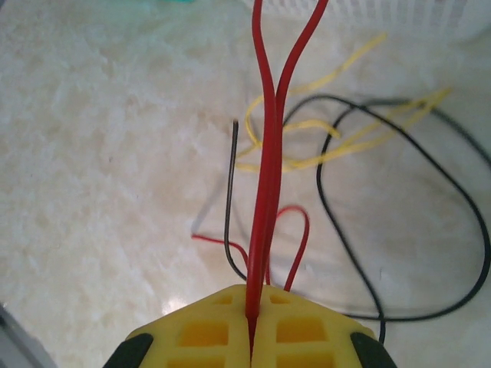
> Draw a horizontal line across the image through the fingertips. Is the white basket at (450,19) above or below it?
above
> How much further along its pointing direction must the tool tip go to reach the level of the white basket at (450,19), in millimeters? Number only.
158
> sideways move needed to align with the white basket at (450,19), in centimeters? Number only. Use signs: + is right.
13.6
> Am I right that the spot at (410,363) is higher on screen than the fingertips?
no
